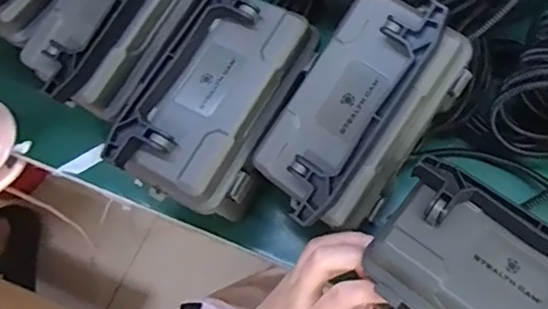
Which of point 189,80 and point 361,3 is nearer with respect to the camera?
point 361,3

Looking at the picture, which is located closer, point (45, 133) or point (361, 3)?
point (361, 3)

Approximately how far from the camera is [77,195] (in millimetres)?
1336

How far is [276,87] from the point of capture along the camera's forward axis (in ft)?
1.426

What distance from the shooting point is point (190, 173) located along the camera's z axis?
413mm

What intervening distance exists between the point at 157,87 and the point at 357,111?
0.156 meters

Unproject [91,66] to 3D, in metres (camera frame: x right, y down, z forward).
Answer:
(-0.134, -0.069, 0.437)

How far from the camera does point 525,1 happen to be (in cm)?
51.3

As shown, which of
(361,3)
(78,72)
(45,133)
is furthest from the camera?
(45,133)

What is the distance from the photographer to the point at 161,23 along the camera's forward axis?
1.489ft

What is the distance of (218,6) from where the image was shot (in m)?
0.432

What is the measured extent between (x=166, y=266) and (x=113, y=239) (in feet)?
0.417

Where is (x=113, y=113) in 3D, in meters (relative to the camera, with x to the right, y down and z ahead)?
(-0.124, -0.035, 0.461)

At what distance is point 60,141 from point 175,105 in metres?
0.181

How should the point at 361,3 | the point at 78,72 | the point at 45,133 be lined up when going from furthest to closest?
the point at 45,133
the point at 78,72
the point at 361,3

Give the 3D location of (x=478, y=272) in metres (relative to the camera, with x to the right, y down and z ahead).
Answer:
(0.132, 0.076, 0.344)

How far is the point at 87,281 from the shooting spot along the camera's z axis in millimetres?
1252

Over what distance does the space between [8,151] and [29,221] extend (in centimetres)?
85.4

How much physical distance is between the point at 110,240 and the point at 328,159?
0.956 metres

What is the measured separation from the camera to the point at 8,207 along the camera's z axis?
1.312m

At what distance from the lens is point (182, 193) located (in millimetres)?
417

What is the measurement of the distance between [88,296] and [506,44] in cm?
105.8

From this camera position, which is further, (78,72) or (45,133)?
(45,133)
